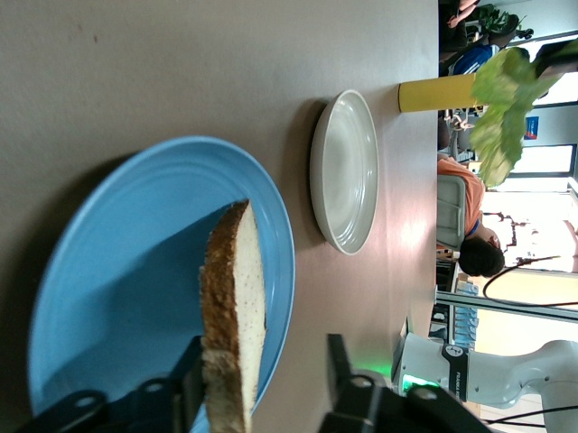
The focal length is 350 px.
remaining fingertip advance to the lettuce leaf @ (502, 109): 26.7 cm
lateral correction for the slice @ (230, 326): Left
alignment offset from the gripper axis to the lettuce leaf @ (502, 109): Right by 26.2 cm and up by 17.2 cm
Image vertical correction to aim the gripper at the slice @ (230, 326): Up
